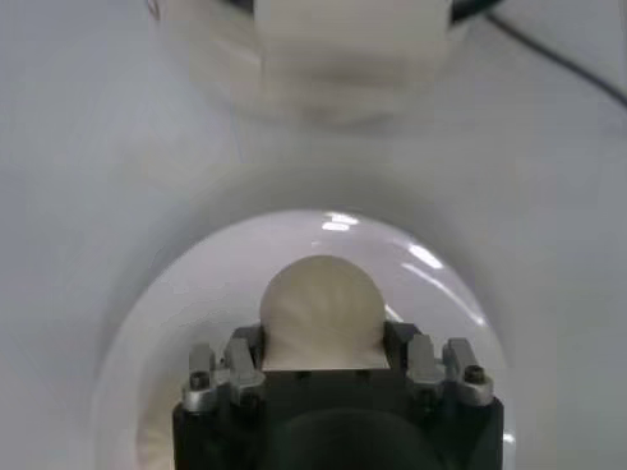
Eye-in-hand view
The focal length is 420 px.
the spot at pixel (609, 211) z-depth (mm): 396
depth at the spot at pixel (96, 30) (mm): 357
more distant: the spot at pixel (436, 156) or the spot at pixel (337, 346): spot at pixel (436, 156)
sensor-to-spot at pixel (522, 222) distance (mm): 384
